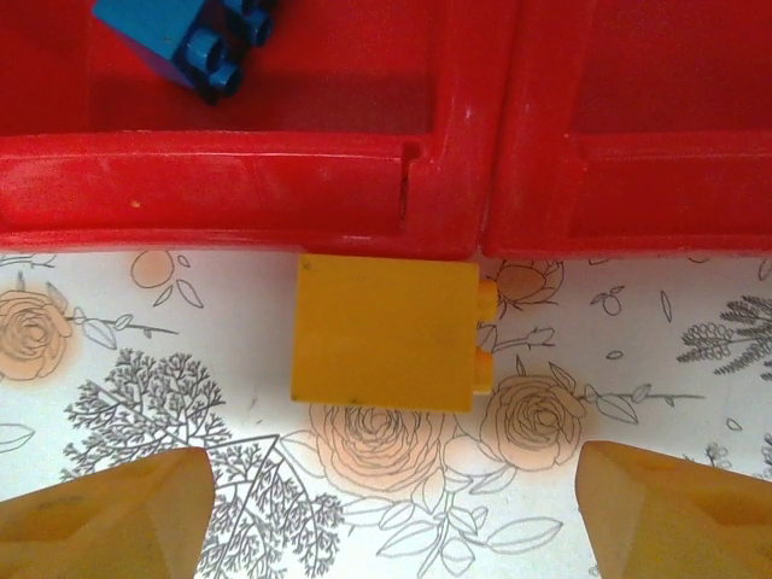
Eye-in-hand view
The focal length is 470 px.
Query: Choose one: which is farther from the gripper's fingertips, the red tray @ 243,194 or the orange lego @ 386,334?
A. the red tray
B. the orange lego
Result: A. the red tray
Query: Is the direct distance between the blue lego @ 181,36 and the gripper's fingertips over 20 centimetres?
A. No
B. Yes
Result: A. No
